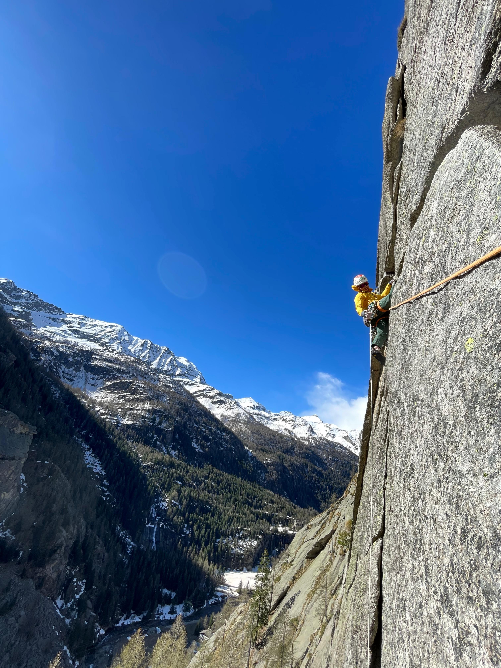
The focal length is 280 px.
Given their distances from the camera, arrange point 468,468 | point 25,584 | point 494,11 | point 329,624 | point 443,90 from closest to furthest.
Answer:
point 468,468 → point 494,11 → point 443,90 → point 329,624 → point 25,584

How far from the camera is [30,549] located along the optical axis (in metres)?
66.1

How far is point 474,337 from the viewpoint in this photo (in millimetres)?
3074

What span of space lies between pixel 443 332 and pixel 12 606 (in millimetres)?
90333

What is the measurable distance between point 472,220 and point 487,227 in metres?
0.39

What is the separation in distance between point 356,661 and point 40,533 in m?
94.2

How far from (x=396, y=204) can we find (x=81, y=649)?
101931 millimetres

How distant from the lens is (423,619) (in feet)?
11.0

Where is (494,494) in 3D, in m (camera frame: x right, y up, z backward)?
(2.12, -1.39, -2.47)

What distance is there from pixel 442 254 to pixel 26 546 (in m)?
96.4

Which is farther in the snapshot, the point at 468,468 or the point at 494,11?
the point at 494,11

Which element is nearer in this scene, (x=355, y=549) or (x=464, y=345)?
(x=464, y=345)

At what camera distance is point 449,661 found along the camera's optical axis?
2.78 metres

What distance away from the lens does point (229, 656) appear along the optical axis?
26172mm

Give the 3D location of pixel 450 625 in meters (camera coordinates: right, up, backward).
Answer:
(1.99, -2.90, -2.83)

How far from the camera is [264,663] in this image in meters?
19.1

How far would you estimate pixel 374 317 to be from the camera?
24.5 ft

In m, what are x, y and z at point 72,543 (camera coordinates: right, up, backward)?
(-49.51, -58.16, -78.94)

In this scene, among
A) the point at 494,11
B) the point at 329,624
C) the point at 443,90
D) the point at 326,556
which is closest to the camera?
the point at 494,11

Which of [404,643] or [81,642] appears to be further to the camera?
[81,642]

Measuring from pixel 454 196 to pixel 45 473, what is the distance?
4131 inches

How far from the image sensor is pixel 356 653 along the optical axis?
545 cm

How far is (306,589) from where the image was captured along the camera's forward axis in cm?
1941
